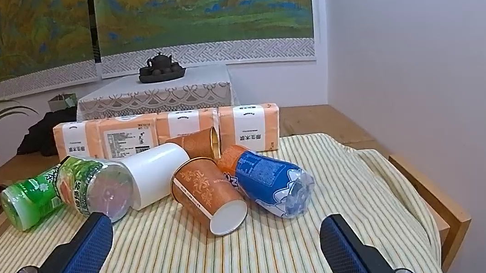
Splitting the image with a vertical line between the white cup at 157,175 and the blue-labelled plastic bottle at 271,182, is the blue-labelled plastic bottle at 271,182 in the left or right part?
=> Right.
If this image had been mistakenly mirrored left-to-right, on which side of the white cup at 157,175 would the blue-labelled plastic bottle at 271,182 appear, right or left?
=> Left.
